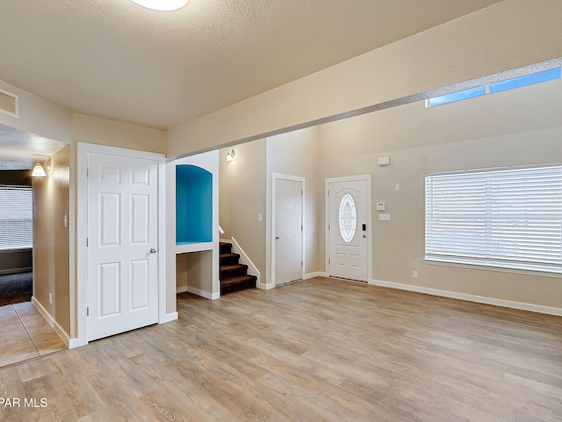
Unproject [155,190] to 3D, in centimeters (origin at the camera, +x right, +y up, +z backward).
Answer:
(-157, 26, -388)

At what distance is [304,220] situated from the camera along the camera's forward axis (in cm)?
635

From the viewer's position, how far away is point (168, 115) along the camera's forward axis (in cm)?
329

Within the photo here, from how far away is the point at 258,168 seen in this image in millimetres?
5693

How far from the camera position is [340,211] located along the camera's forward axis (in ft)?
20.7

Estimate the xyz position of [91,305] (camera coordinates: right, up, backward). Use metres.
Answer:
(-2.05, -1.03, -3.37)

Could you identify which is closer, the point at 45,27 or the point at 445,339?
the point at 45,27

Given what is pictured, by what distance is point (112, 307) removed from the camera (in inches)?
139

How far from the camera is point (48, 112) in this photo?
2.94 metres

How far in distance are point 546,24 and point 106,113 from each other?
11.9ft

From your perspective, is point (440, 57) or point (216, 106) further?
point (216, 106)

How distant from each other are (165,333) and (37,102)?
266 centimetres

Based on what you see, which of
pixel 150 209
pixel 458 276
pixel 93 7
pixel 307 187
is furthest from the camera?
pixel 307 187

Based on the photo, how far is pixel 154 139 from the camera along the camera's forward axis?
387 cm

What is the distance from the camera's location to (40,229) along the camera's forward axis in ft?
14.7

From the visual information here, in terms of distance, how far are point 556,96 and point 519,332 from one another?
3127mm

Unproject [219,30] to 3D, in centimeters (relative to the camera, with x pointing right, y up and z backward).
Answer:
(-34, 102, -172)

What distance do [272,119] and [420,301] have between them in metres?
3.74

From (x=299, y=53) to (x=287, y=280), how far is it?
15.3ft

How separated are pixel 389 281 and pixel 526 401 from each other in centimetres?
336

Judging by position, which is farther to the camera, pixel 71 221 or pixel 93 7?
pixel 71 221

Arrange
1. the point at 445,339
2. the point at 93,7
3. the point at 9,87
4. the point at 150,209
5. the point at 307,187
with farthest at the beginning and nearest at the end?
the point at 307,187 → the point at 150,209 → the point at 445,339 → the point at 9,87 → the point at 93,7

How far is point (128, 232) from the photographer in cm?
365
